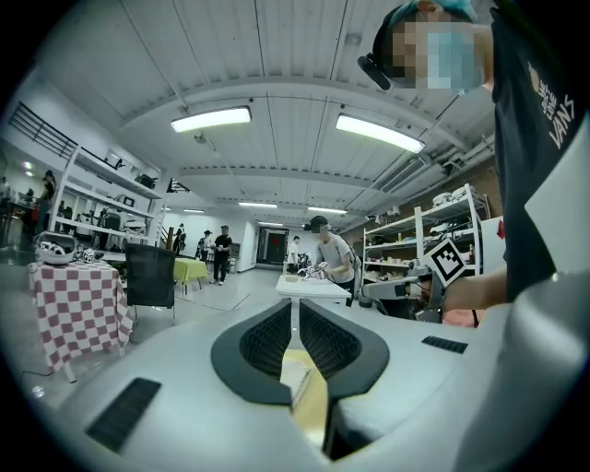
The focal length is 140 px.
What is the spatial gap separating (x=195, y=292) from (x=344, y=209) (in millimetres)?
4767

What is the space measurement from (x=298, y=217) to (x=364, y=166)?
323.1 centimetres

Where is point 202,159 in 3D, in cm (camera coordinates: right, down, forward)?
(-215.6, -169.9, 265.5)

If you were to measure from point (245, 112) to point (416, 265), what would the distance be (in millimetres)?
1939

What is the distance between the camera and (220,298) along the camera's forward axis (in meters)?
2.574

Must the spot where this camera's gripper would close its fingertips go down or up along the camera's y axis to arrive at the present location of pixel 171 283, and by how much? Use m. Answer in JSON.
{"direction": "down", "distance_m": 0.449}

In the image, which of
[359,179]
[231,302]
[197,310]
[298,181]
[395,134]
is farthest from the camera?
[298,181]

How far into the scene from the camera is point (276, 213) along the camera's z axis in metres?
5.289

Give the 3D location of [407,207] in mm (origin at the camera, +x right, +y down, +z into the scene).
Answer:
(2939, -642, 3052)

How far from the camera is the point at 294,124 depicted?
6.000 feet

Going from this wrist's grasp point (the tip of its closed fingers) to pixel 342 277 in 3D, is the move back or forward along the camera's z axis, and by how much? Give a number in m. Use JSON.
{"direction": "forward", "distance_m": 1.526}

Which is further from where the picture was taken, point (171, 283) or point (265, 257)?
point (265, 257)

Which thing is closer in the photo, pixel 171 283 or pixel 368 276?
pixel 171 283

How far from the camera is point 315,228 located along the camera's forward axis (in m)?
1.584

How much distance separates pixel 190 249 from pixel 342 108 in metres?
6.451

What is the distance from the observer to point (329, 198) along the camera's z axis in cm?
435.0

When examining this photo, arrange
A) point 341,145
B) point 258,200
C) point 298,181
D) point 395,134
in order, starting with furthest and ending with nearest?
point 258,200, point 298,181, point 341,145, point 395,134

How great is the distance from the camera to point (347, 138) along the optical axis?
1.971 m

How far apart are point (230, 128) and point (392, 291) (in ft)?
9.123

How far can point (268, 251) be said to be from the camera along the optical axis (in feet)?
18.898

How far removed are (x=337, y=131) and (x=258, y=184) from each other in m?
2.644

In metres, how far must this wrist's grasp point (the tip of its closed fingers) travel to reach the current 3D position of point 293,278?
1.426

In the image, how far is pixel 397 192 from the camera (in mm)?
2953

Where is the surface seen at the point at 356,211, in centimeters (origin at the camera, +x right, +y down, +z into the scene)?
(217.2, -74.6, 474.0)

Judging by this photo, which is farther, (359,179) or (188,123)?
(359,179)

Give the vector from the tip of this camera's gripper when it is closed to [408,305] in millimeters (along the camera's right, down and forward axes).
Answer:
(191, 76, 79)

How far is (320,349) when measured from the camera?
0.077 metres
